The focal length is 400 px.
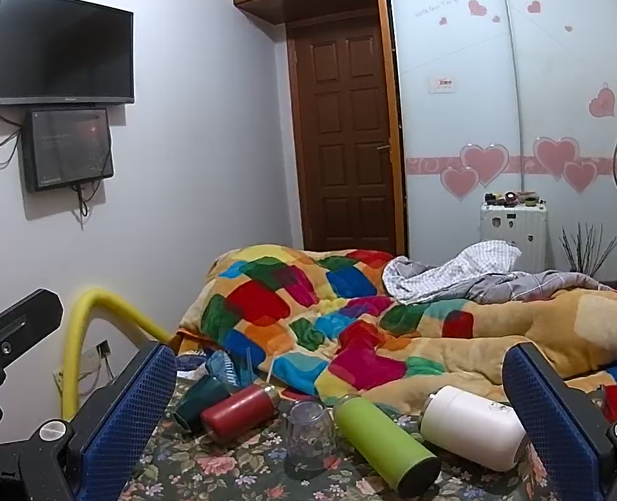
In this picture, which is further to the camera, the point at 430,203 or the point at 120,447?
the point at 430,203

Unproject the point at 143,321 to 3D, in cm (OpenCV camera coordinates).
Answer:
(-75.5, 32.3, 169.3)

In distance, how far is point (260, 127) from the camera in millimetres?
2860

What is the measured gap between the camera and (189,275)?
83.93 inches

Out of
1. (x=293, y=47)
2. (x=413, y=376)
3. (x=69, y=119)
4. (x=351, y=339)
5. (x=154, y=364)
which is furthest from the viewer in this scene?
(x=293, y=47)

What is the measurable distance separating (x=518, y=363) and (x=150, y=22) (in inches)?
86.43

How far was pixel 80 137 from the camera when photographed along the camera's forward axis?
1333 mm

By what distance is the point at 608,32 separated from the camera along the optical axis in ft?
5.164

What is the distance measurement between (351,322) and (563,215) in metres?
1.701

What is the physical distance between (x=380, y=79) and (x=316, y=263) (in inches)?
76.91

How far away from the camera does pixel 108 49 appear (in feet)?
4.592

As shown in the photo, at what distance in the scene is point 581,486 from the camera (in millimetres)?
61

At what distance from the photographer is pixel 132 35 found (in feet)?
4.959

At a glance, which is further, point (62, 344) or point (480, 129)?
point (480, 129)

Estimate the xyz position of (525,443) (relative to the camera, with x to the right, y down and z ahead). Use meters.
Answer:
(0.269, 0.248, 0.407)

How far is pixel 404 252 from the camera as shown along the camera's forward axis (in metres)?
2.424

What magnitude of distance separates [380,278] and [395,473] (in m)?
0.946

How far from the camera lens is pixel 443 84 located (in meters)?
2.093

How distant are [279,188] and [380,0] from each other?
1.654m

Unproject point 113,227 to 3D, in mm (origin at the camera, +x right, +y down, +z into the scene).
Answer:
(-870, -95, 1621)

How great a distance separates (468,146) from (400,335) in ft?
5.122

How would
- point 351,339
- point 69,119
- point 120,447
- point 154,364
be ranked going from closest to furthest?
1. point 120,447
2. point 154,364
3. point 351,339
4. point 69,119

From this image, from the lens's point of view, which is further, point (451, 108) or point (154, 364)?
point (451, 108)
